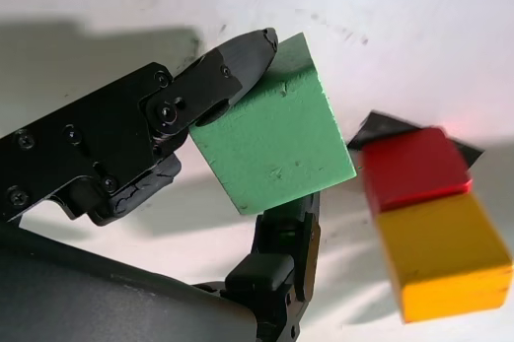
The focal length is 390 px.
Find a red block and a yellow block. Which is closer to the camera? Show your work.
Red block: at (414, 167), depth: about 21.0 cm
Yellow block: at (449, 260), depth: about 17.8 cm
Depths: 17.8 < 21.0
Answer: yellow block
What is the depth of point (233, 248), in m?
0.314
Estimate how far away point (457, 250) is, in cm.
17.9
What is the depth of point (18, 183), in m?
0.073
